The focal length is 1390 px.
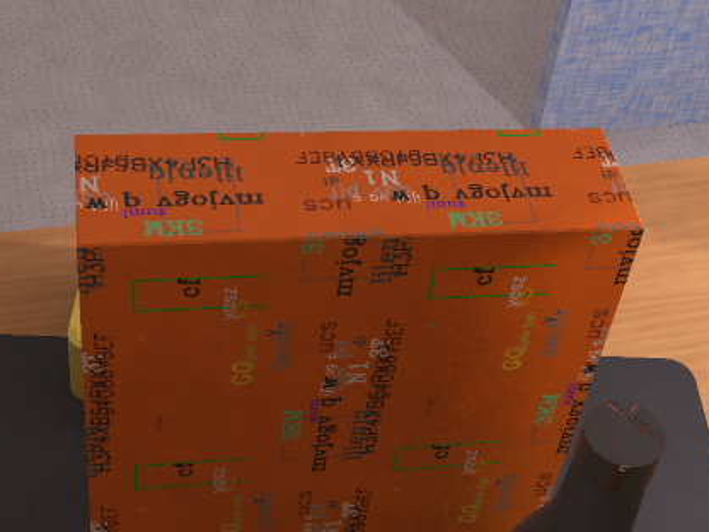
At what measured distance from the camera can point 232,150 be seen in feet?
1.660

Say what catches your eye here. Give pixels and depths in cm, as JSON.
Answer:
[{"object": "box", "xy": [331, 370], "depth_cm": 53.2}]

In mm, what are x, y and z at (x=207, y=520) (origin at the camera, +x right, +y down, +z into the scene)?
(-62, 107, 591)

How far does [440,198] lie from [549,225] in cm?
4.0

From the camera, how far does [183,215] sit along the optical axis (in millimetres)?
480

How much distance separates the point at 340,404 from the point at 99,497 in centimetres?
10.6

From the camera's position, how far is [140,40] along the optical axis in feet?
7.594

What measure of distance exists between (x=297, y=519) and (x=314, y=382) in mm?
92

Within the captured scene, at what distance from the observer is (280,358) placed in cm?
52.2

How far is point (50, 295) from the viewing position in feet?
2.698

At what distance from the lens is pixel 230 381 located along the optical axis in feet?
1.729

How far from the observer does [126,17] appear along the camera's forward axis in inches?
92.64

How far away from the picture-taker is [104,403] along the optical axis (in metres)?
0.525

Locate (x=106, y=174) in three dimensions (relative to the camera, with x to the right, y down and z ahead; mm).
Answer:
(-86, -32, 490)
